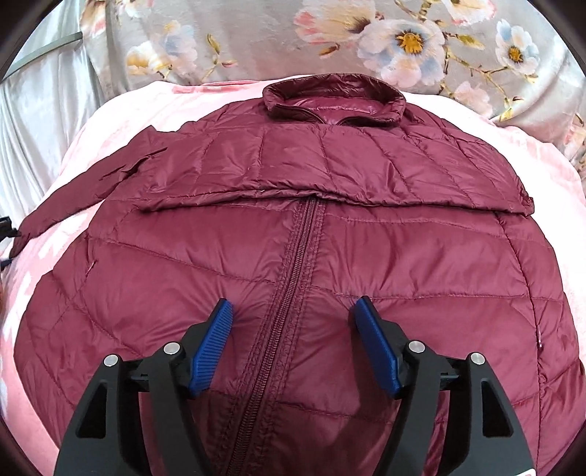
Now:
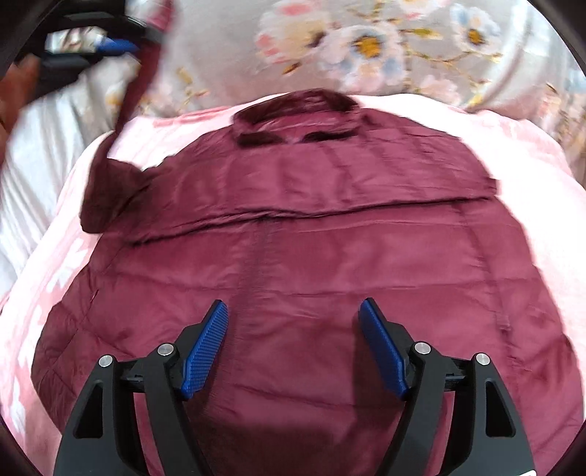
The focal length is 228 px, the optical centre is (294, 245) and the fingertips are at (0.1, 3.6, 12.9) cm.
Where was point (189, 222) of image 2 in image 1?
[216, 191]
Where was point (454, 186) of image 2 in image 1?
[497, 197]
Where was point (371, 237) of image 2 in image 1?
[427, 235]
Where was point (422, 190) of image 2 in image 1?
[469, 195]
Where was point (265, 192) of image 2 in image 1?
[308, 170]
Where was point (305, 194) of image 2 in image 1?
[353, 179]
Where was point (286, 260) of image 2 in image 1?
[336, 251]
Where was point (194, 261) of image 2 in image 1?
[221, 238]
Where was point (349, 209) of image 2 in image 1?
[403, 203]
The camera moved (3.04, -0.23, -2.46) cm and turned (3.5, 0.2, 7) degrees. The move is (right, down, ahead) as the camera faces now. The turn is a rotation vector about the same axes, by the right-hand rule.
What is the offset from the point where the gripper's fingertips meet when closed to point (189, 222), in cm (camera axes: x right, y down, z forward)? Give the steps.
Match in image 1: (216, 191)
Lens distortion: too large to triangulate
Depth ≈ 18.9 cm
Right of the camera ≈ -9.4 cm
Down from the camera ≈ -2.1 cm
From the fingertips = (right, down, depth) - fingertips = (-9.4, -2.1, 18.9) - (0.1, 3.6, 12.9) = (-9.5, -5.7, 6.0) cm
Between the fingers? no
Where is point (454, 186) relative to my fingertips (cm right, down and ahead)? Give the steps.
Match in image 1: (497, 197)
Lens distortion: too large to triangulate
Depth ≈ 17.8 cm
Right of the camera ≈ 15.9 cm
Down from the camera ≈ -5.8 cm
From the fingertips = (right, down, depth) - fingertips = (15.9, -5.8, 17.8) - (0.1, 3.6, 12.9) = (15.8, -9.4, 4.9) cm
Between the fingers? no
